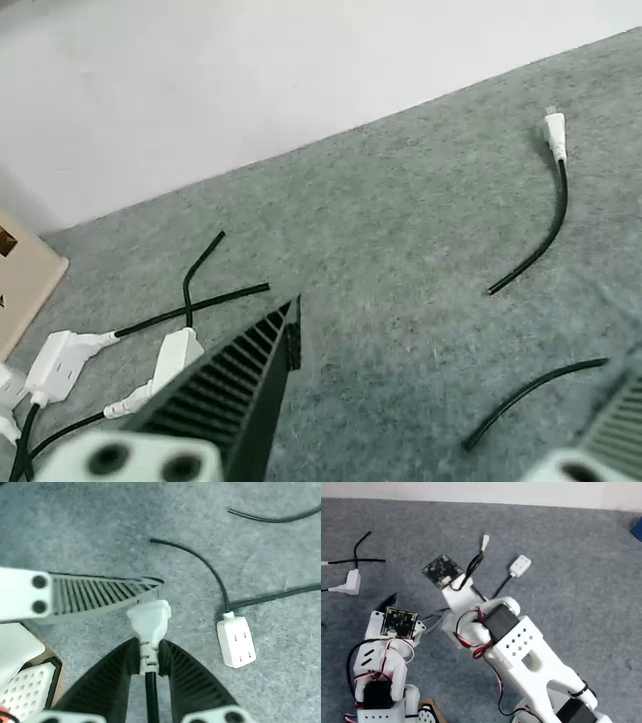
The tan box at 19,287 appears at a camera distance of 42 cm.
The camera is separated from the small plug at 554,132 by 33 cm.
The depth of pixel 500,322 is 25 cm.
